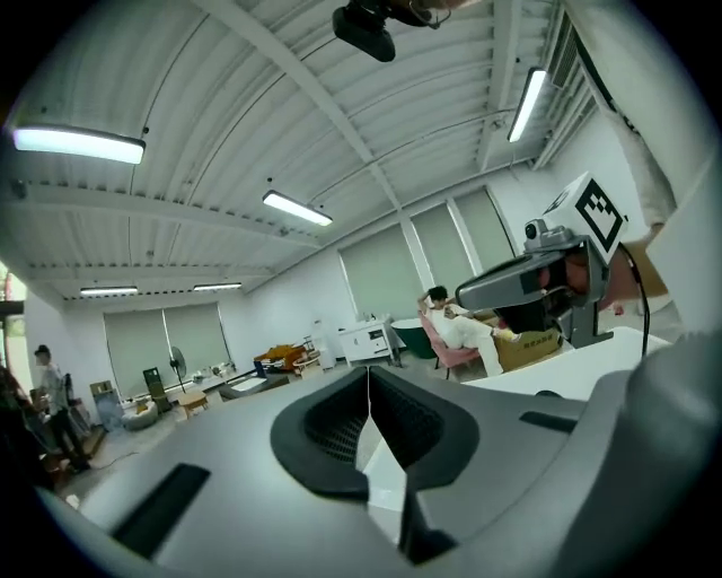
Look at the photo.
> Given the surface at (394, 353) and the surface at (372, 318), return the one farther from the camera.
The surface at (372, 318).
> Which one's further back, the surface at (350, 253) or the surface at (357, 215)?
The surface at (350, 253).
> Is it more than 2 m from the camera to the surface at (463, 226)? Write 1 for yes and 0 for no.
1
> Would you say the surface at (401, 251) sits under 2 m away from the camera? Write 1 for yes and 0 for no.
0
> What's the camera's distance to the surface at (361, 334)?
3.09 m.
> how far between the surface at (394, 353) and the surface at (357, 215)
2.76 m.
> How far are the surface at (350, 253) and the surface at (463, 226) from each other?
2.40 m.
